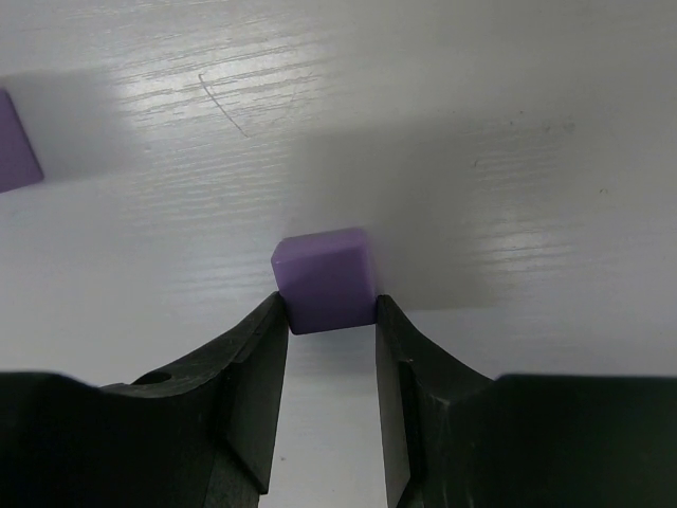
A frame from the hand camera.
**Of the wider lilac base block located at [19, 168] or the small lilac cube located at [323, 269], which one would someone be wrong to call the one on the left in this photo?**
The small lilac cube.

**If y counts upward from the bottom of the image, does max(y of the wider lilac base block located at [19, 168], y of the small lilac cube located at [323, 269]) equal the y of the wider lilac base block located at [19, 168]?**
Yes.

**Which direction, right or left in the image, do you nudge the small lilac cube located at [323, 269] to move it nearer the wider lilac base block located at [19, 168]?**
Left.

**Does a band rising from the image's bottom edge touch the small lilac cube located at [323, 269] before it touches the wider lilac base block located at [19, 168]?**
Yes.

